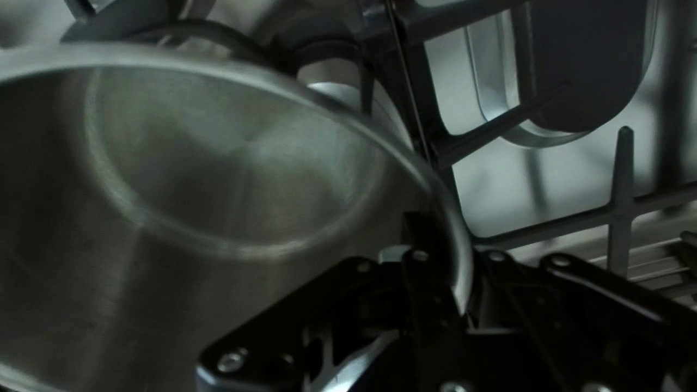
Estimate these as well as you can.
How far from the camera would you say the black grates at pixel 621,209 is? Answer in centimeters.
Looks like 25.0 cm.
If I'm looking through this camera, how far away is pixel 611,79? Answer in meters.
Close to 0.249 m.
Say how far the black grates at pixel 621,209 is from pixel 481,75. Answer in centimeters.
It's about 12.3 cm.
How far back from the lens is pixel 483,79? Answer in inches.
Around 10.7 in.
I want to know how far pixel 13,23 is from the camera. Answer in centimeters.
Pixel 13,23 sits about 23.5 cm away.
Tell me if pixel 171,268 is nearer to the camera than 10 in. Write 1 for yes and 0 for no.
1
